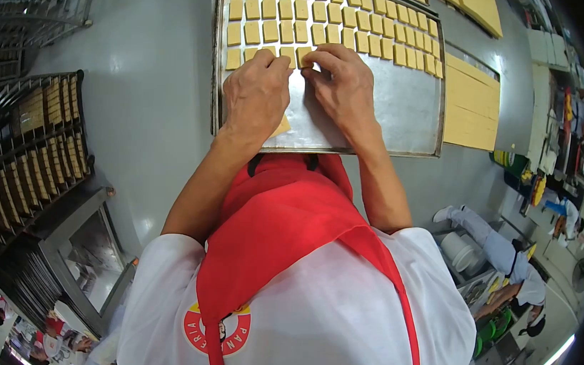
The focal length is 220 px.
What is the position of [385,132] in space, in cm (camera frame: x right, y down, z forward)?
(17.4, -9.3, 37.4)

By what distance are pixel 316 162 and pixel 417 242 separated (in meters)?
0.275

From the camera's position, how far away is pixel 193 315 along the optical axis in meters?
0.166

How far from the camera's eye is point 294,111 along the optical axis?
34.2 centimetres

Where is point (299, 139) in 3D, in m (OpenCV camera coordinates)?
(0.012, -0.072, 0.361)

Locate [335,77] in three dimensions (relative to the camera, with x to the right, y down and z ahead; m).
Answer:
(0.058, -0.134, 0.255)

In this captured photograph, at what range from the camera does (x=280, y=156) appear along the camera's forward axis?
48.7cm

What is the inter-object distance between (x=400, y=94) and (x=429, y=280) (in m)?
0.319

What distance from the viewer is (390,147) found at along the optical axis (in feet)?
1.266

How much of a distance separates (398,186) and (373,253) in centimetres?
18.4

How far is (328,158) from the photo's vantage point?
0.588 meters

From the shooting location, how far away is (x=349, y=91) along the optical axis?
0.833ft

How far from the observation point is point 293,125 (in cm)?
35.1

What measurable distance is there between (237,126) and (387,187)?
244mm

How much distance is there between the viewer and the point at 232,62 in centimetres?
29.0

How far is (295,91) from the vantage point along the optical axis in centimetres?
33.1
